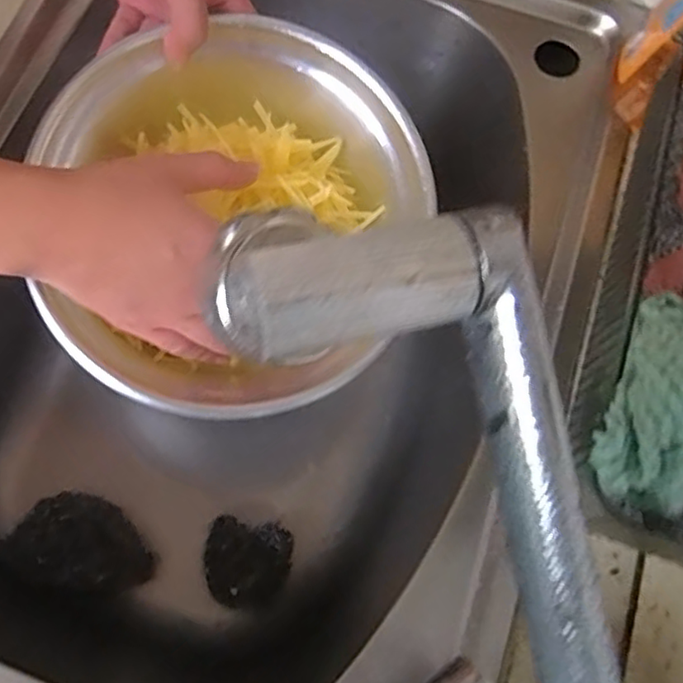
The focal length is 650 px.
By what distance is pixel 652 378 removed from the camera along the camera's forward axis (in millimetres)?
237

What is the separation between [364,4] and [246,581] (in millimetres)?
428

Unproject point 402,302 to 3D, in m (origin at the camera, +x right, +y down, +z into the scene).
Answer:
(0.014, -0.010, 0.164)

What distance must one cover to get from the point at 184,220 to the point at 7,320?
0.283m

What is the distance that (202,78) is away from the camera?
454 millimetres

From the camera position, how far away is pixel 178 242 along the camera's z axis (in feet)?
1.099

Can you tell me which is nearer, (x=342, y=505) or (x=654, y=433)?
(x=654, y=433)

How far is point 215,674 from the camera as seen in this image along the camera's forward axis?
1.460ft

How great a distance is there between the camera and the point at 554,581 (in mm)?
174

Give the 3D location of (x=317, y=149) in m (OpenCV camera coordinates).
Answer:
(-0.021, -0.137, 0.460)

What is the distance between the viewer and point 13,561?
0.448 meters

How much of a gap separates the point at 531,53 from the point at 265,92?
188 mm

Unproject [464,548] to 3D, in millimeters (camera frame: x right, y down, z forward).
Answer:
(61, 109, 357)

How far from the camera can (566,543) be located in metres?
0.170

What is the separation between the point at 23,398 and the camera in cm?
51.9

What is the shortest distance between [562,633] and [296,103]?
382mm

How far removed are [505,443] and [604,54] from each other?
0.396 metres

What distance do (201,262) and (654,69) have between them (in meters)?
0.312

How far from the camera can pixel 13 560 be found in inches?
17.67
